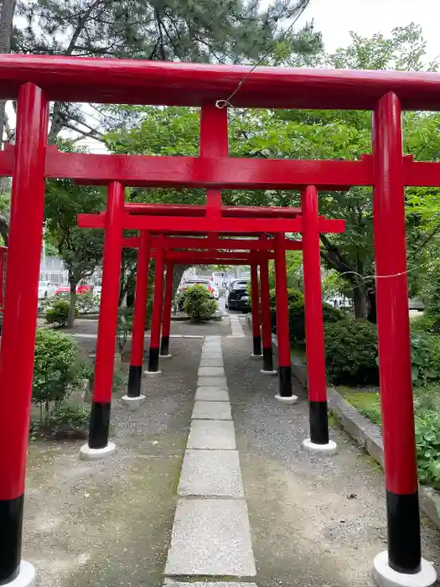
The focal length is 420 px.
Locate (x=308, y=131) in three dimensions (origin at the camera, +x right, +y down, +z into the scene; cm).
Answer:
(124, -229, 595)

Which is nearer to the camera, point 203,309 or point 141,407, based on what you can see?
point 141,407

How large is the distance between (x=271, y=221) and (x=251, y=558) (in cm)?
330

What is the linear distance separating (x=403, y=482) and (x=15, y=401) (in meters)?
2.31

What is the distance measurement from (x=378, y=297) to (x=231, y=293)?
2139cm

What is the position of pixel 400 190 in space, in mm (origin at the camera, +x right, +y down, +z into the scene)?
(1107, -631, 2592)

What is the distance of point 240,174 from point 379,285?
113 centimetres

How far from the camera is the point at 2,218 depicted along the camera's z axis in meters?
9.66

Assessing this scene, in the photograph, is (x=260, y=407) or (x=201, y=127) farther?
(x=260, y=407)

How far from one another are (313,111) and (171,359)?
6.32m

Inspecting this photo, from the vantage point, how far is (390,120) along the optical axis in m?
2.59

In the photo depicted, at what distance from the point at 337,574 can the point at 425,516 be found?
111 cm

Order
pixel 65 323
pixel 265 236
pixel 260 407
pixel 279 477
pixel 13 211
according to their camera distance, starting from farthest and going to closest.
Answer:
pixel 65 323
pixel 265 236
pixel 260 407
pixel 279 477
pixel 13 211

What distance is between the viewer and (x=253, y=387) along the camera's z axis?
25.6 ft

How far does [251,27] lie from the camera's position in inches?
307

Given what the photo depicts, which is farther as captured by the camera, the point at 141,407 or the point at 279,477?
the point at 141,407

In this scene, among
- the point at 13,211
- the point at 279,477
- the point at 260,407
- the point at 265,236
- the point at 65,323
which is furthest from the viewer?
the point at 65,323

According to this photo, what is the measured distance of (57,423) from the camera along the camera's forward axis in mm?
5113

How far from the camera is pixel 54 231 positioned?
11.2 m

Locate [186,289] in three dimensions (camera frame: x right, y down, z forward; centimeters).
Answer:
(-155, -17, 1947)

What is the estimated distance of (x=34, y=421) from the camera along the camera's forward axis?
5340 mm

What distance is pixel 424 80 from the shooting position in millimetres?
2553

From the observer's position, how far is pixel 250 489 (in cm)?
381
